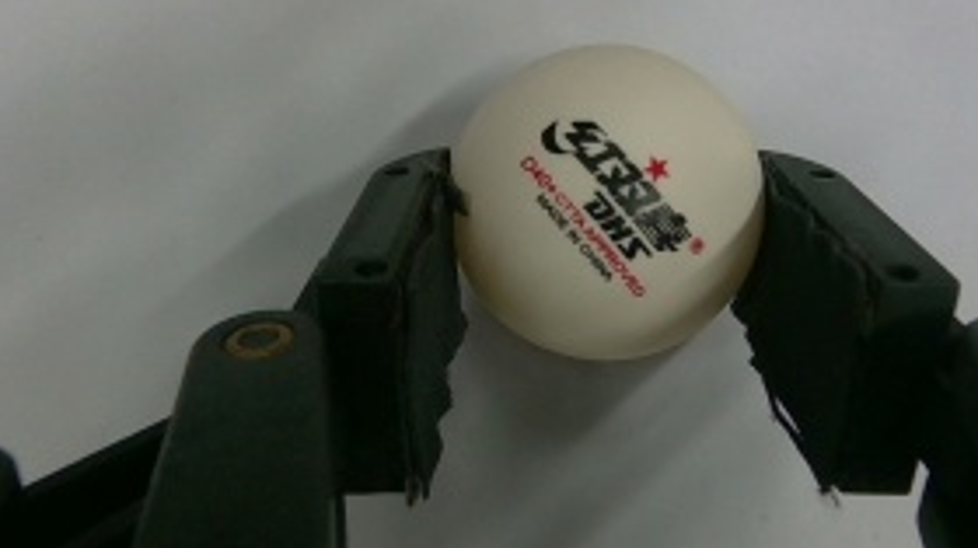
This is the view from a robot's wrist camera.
What gripper opening do I need for the white table tennis ball?
(A) 0.06 metres
(B) 0.03 metres
(C) 0.01 metres
(D) 0.13 metres
=> (B) 0.03 metres
Camera distance of the white table tennis ball?
(A) 0.11 metres
(B) 0.07 metres
=> (B) 0.07 metres
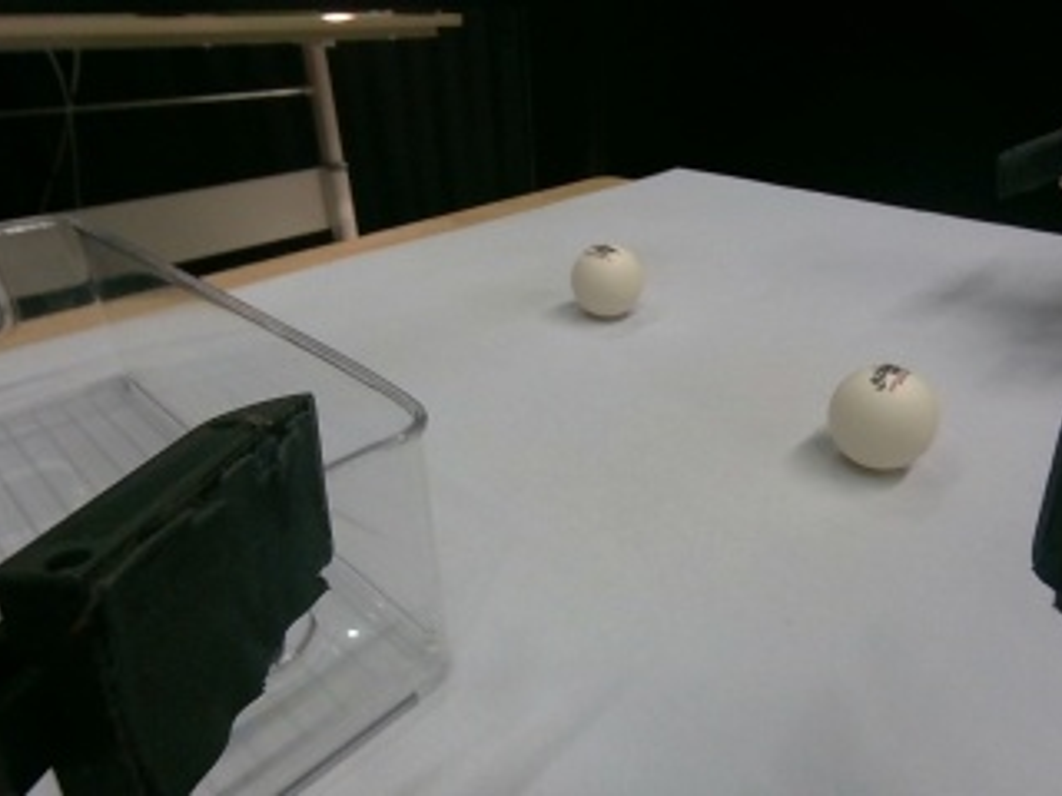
What gripper opening do I need for the white ping-pong ball seen at 884,409?
(A) 0.04 metres
(B) 0.13 metres
(C) 0.02 metres
(D) 0.07 metres
=> (A) 0.04 metres
Camera distance of the white ping-pong ball seen at 884,409?
(A) 0.26 metres
(B) 0.14 metres
=> (A) 0.26 metres
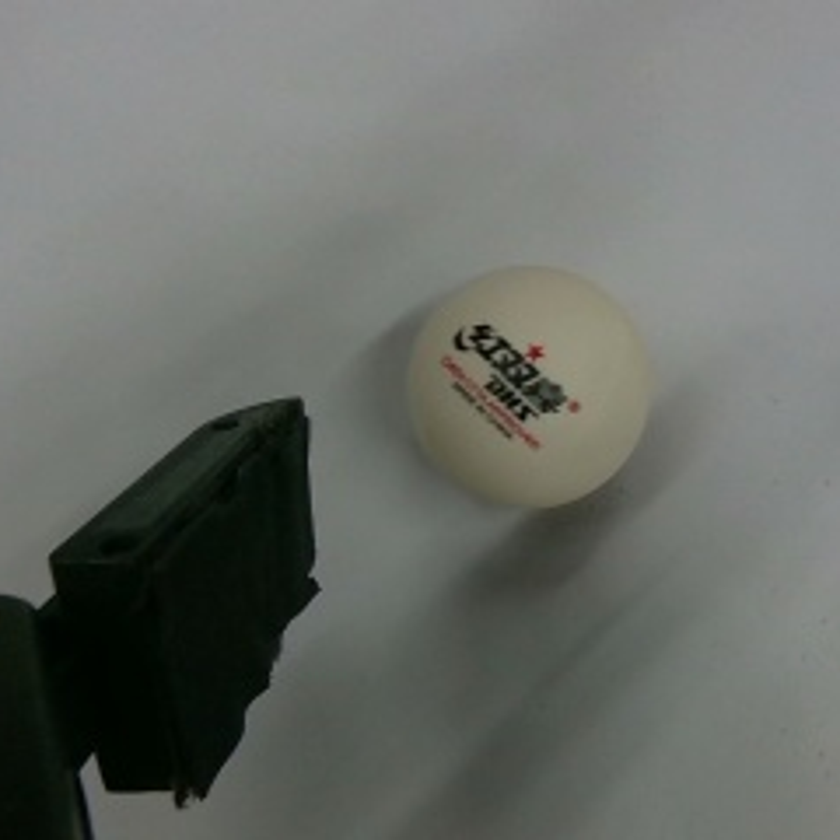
Camera distance of the white table tennis ball?
(A) 0.11 metres
(B) 0.05 metres
=> (A) 0.11 metres
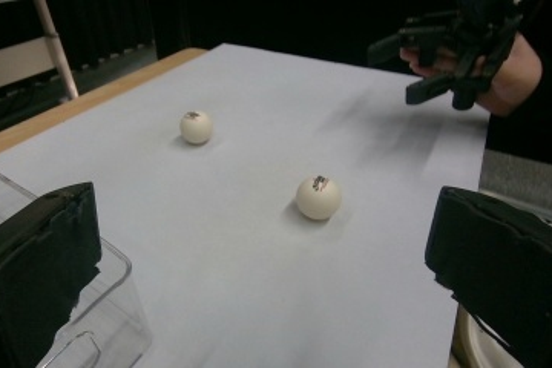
Camera distance of the white table tennis ball seen at 318,198?
(A) 0.20 metres
(B) 0.42 metres
(C) 0.29 metres
=> (C) 0.29 metres
